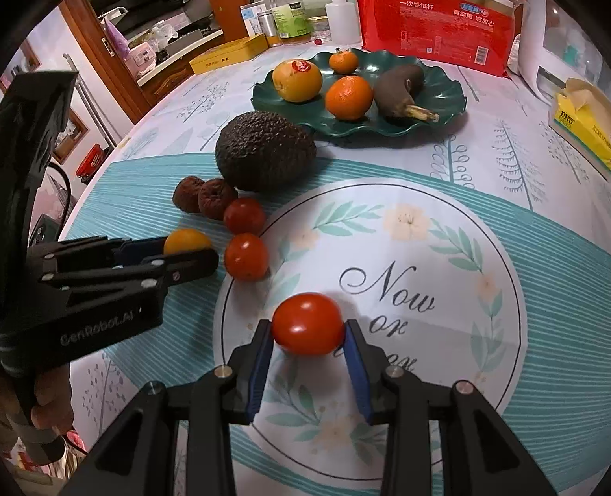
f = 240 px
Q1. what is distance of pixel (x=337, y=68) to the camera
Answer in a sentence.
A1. Pixel (x=337, y=68) appears at a camera distance of 0.253 meters.

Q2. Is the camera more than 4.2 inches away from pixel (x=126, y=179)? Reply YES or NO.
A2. YES

